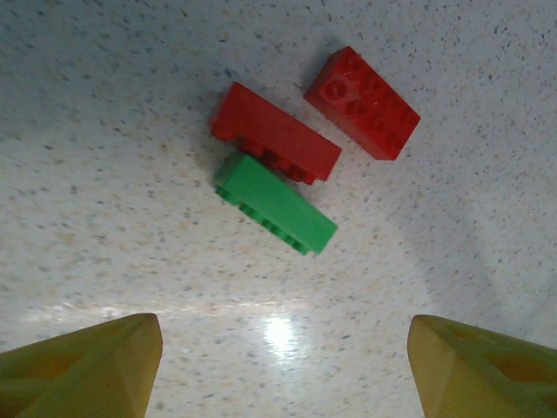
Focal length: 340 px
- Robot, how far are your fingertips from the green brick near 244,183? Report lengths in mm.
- About 82 millimeters straight-line.
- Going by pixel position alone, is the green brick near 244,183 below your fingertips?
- No.
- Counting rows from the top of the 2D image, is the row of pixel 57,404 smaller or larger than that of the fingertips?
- The row number is larger for pixel 57,404.
